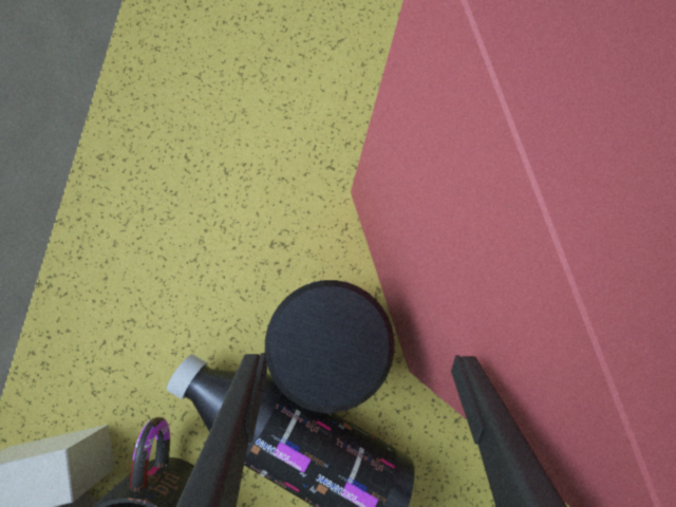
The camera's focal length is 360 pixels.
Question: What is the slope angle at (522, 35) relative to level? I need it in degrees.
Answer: roughly 0 deg

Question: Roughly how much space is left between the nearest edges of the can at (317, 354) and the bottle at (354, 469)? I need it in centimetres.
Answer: roughly 1.2cm

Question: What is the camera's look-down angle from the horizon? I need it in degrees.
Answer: roughly 83 deg

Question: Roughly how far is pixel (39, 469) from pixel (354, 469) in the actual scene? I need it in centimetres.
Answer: roughly 21.0cm

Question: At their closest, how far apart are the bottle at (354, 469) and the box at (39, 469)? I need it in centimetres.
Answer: roughly 6.7cm

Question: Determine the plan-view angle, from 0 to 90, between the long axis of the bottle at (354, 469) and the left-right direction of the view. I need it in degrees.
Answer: roughly 30 deg

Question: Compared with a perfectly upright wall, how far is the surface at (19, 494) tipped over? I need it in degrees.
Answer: roughly 90 deg

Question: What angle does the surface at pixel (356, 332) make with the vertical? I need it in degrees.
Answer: roughly 90 deg

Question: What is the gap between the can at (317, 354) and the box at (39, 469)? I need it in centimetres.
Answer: roughly 15.4cm

